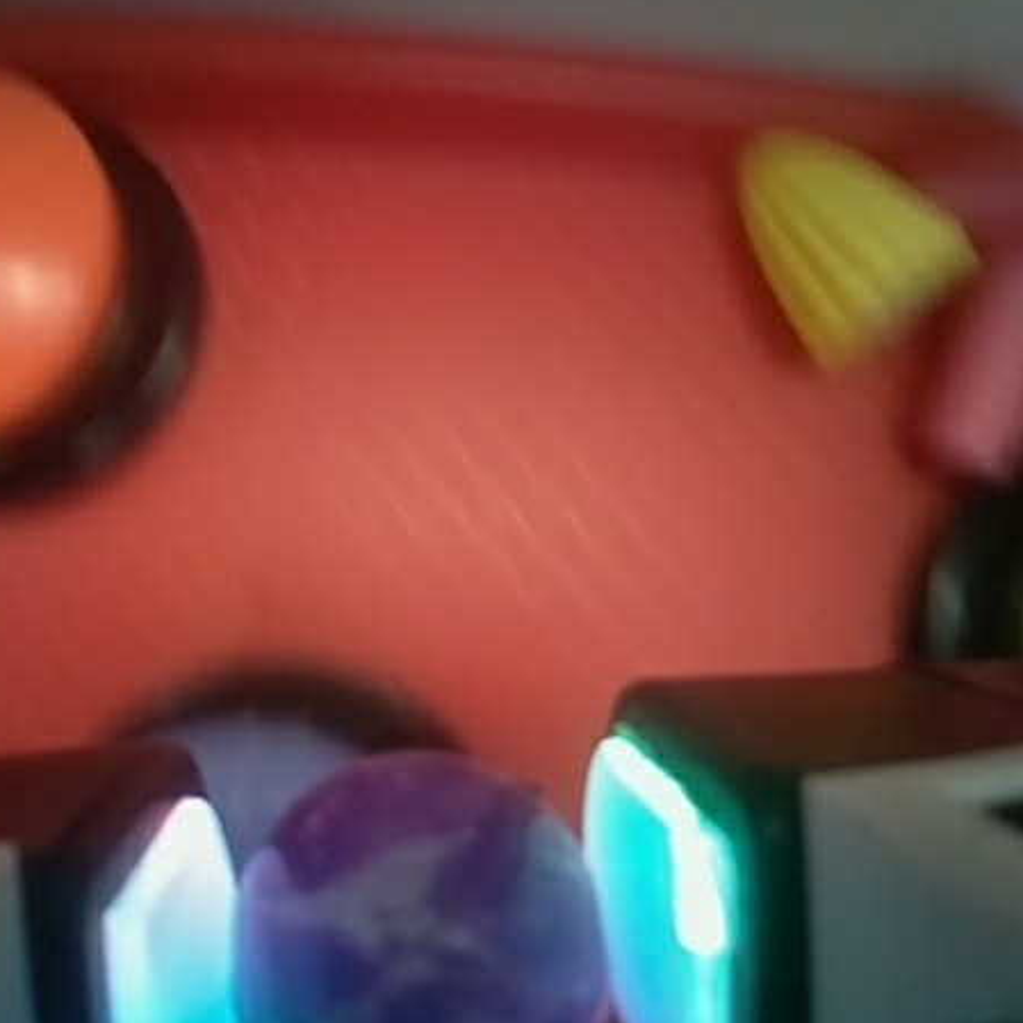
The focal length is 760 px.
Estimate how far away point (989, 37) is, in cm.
14.4
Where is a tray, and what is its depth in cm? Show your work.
Pixel: (506, 454)
Edge pixels: (354, 673), (380, 40)
Size in the image = √((380 - 354)² + (673 - 40)²) = 634 px
True size ≈ 12.4 cm
Distance from the camera = focal length × true size / size in the image = 760 × 12.4 / 634 = 14.9 cm
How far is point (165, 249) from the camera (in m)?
0.14
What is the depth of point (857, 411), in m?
0.15
